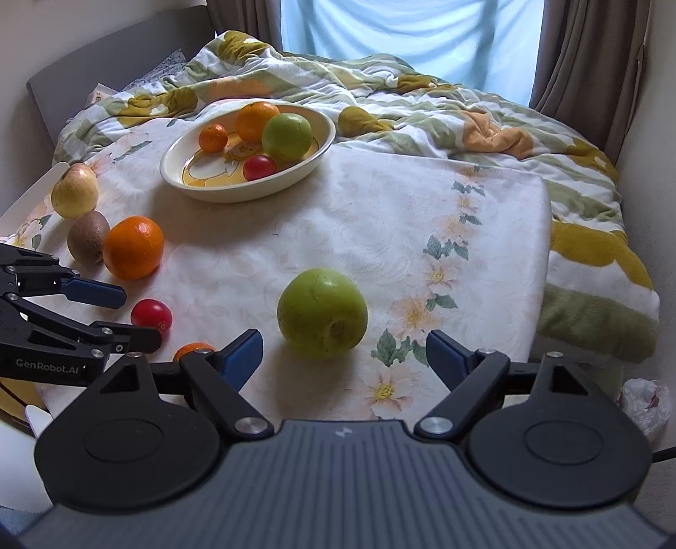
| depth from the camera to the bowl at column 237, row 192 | 255 millimeters |
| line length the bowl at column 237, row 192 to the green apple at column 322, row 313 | 150 millimeters |
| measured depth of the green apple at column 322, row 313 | 160 millimeters |
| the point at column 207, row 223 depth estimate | 269 millimeters |
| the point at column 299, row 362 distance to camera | 185 millimeters |
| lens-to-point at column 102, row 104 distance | 796 millimeters |
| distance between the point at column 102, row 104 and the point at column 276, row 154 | 1064 millimeters |
